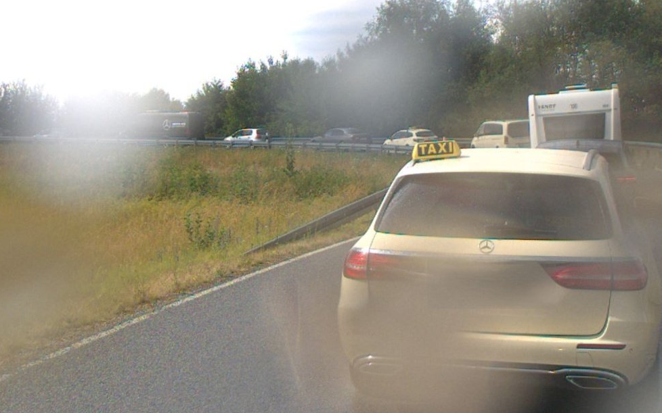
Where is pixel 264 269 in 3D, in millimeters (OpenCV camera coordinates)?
(-818, 735, 13411)

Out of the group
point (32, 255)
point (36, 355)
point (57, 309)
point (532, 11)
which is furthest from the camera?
point (532, 11)

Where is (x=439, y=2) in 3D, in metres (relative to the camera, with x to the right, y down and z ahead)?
(7.72, -13.82, 77.28)

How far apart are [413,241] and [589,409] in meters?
1.20

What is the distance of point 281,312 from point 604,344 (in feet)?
15.8

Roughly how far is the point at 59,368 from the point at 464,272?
10.9 ft

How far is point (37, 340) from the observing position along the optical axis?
28.2 feet

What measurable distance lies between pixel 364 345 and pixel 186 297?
5412mm

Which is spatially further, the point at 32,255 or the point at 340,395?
the point at 32,255

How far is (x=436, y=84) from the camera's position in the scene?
73746mm

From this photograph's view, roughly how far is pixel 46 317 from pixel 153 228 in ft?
39.0

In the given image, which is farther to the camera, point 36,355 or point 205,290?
point 205,290

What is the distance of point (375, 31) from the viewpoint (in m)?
77.0

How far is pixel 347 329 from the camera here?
580cm

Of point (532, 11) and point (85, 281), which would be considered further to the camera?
point (532, 11)

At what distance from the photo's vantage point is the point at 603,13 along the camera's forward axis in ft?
230

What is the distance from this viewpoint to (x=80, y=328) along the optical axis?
922 centimetres

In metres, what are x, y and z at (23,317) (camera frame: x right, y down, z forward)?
(-2.90, 1.00, 10.29)

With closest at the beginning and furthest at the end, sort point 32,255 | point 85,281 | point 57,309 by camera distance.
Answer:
point 57,309
point 85,281
point 32,255

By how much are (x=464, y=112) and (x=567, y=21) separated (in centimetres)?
891

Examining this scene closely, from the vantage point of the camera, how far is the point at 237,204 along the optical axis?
26.0 metres

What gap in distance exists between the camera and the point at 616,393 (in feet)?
18.0

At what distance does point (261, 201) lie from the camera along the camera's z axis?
94.8ft
